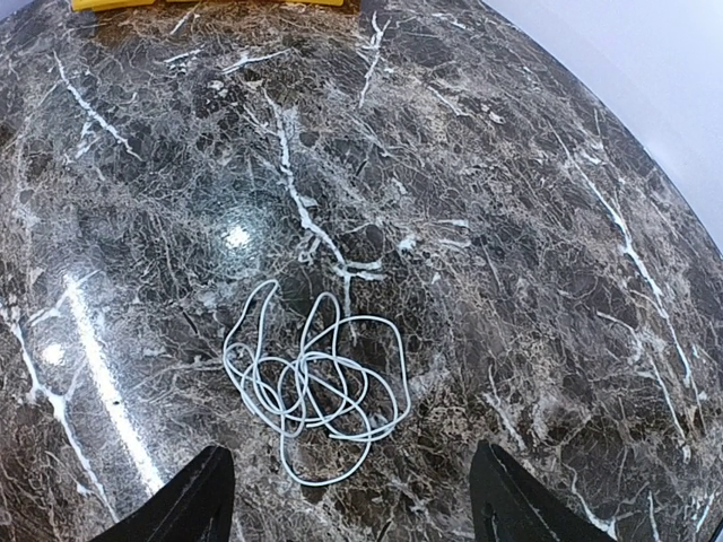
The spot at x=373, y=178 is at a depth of 0.281 m.
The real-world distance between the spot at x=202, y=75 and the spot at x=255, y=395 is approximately 0.288 m.
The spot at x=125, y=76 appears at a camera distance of 0.311 m.
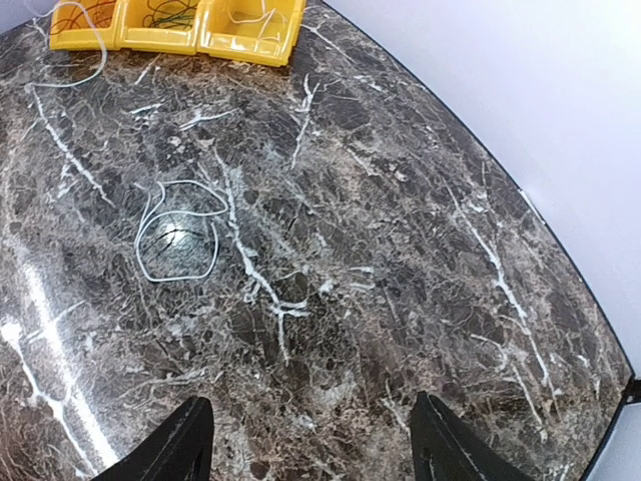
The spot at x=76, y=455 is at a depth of 0.198 m.
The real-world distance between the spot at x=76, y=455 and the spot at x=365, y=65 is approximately 0.586 m.
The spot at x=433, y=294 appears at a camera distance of 0.328 m.
